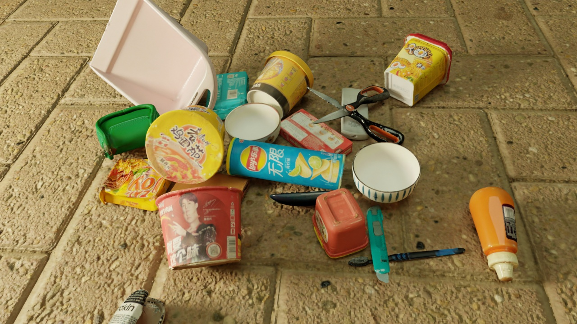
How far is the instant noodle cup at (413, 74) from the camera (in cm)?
91.3
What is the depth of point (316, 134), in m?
0.836
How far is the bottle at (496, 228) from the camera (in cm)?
64.9
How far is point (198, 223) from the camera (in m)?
0.586
